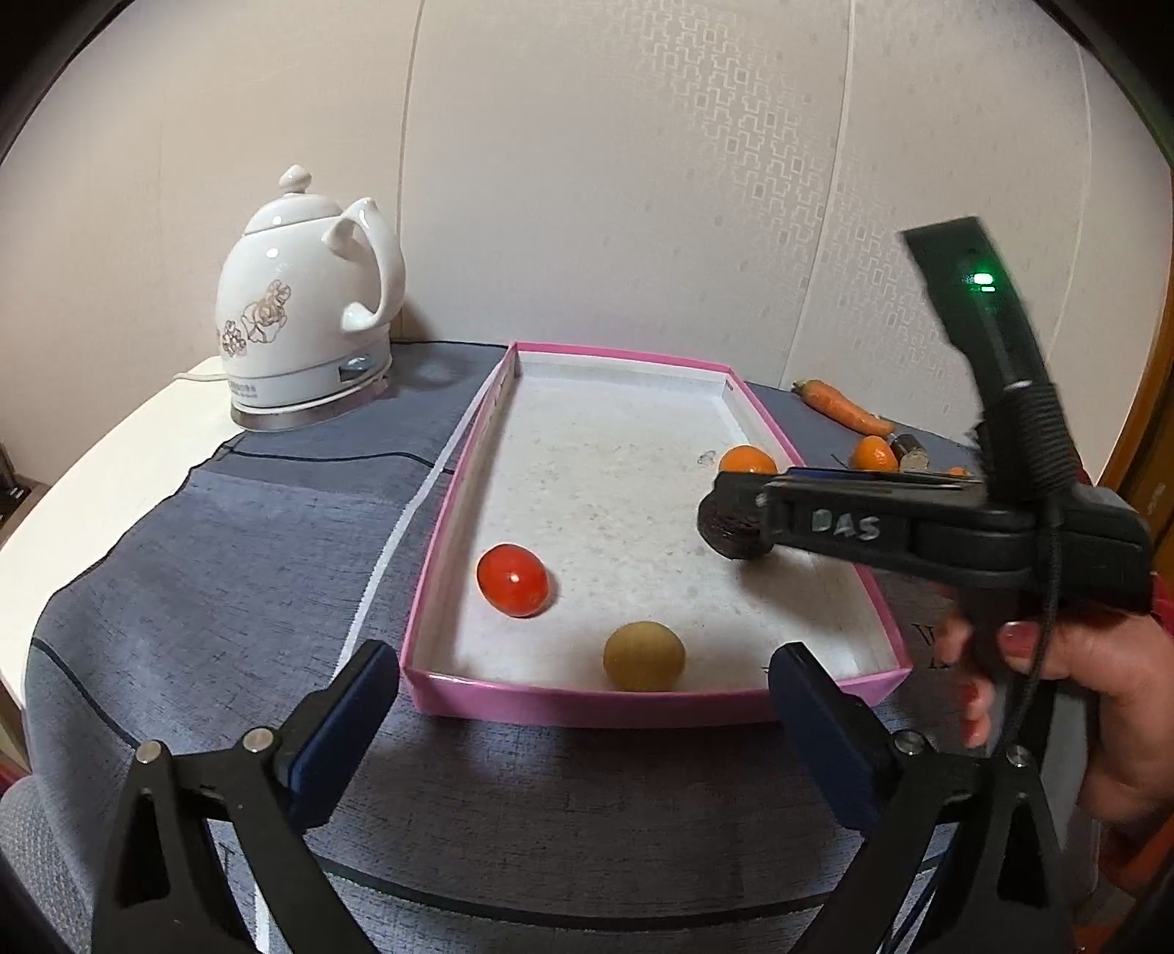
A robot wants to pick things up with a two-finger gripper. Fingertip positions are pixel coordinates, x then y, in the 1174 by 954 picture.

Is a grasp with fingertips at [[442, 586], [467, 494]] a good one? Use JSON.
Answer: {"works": false, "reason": "misses"}

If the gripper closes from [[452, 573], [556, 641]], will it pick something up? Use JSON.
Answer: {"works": false, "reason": "blocked"}

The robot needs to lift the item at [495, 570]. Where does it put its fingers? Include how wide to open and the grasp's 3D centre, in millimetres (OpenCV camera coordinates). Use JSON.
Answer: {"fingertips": [[492, 656], [528, 545]], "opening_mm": 61, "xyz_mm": [-29, 34, 181]}

